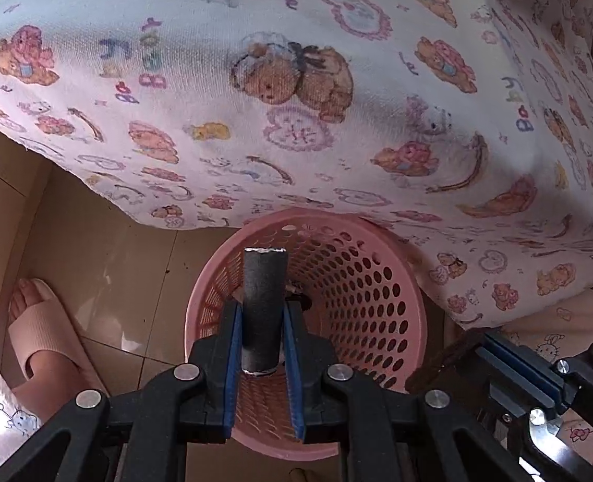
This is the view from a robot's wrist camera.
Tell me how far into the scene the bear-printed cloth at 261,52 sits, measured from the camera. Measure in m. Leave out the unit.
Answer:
0.083
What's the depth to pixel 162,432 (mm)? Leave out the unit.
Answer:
56
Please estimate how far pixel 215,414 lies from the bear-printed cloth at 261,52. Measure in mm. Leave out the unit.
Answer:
100
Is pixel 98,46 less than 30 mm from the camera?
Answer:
No
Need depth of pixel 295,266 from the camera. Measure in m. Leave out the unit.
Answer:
0.458
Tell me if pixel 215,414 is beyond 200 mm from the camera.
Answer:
No
